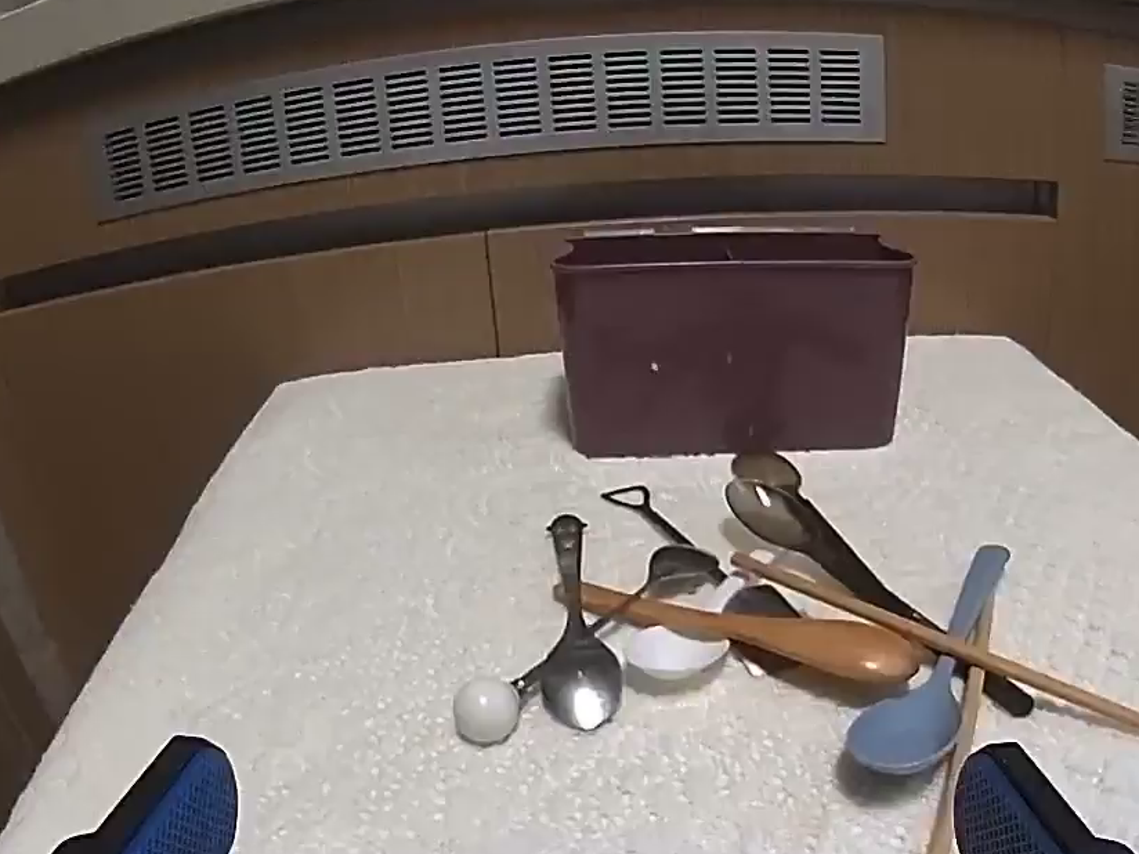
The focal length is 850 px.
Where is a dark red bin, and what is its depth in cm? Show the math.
Location: (700, 339)
Opposite edges: (563, 346), (904, 334)
Size in pixels = sqrt((904 - 563)^2 + (346 - 334)^2) = 341 px
True size ≈ 17.7 cm
Distance = focal length * true size / size in pixels = 850 * 17.7 / 341 = 44.1 cm
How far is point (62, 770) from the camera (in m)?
0.259
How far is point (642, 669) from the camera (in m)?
0.297
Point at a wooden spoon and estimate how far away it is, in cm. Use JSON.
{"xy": [846, 651], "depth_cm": 27.6}
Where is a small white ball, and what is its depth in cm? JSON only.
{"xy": [485, 706], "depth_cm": 27.3}
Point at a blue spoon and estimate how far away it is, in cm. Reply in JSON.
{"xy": [900, 738], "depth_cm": 24.3}
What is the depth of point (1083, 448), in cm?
42.9
